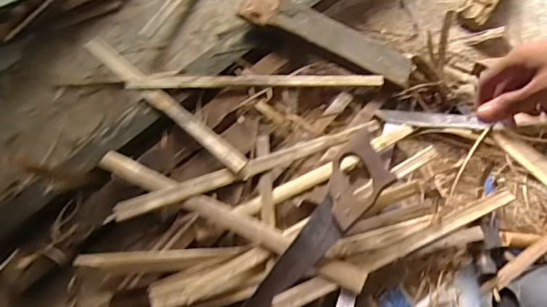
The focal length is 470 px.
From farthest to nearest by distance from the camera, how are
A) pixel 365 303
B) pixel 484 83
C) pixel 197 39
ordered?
pixel 197 39
pixel 365 303
pixel 484 83

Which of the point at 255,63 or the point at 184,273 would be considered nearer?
the point at 184,273

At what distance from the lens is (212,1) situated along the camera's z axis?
1.000 m

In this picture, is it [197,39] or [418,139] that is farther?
[197,39]

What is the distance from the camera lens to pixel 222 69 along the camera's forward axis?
2.824 feet

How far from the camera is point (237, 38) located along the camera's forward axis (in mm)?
893

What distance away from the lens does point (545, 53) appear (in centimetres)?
39.7

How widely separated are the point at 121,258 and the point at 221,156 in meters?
0.222

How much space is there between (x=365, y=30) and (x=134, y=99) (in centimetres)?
49.6

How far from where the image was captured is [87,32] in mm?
984

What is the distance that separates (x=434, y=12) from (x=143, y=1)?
631 mm

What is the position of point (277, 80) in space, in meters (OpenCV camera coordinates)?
(0.007, -0.135, 0.853)

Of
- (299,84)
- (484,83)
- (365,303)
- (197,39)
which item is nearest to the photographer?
(484,83)

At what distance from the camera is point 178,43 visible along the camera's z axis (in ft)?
3.151

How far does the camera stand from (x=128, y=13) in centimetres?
100.0

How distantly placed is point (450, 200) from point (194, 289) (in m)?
0.460

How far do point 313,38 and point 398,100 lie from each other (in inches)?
7.90

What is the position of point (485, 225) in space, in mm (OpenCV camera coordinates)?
(345, 117, 756)

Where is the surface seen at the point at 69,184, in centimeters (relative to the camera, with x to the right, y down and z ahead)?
(-34.2, 5.2, 77.8)

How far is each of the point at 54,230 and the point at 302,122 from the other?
45.7cm

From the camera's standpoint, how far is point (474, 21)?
974 mm

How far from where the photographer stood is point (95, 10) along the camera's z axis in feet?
3.282

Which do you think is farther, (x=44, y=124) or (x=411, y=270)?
(x=44, y=124)
